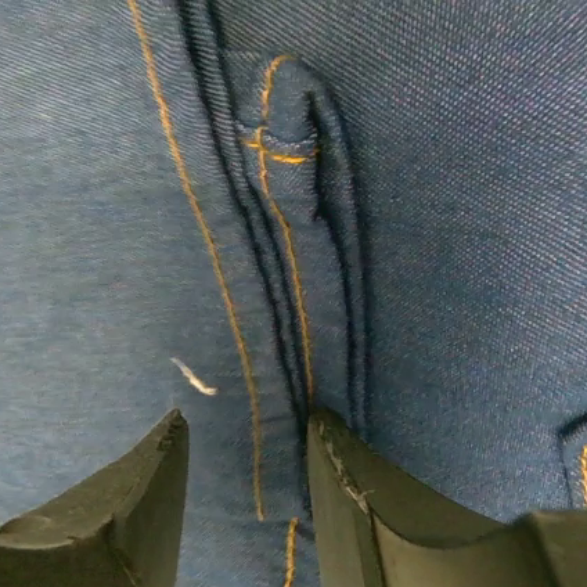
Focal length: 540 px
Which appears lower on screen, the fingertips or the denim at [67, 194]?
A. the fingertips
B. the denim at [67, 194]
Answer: A. the fingertips
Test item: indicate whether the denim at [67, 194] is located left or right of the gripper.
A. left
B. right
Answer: A. left
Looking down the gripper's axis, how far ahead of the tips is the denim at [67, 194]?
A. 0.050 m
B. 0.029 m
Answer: B. 0.029 m
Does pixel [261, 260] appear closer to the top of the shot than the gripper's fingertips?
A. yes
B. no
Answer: A. yes
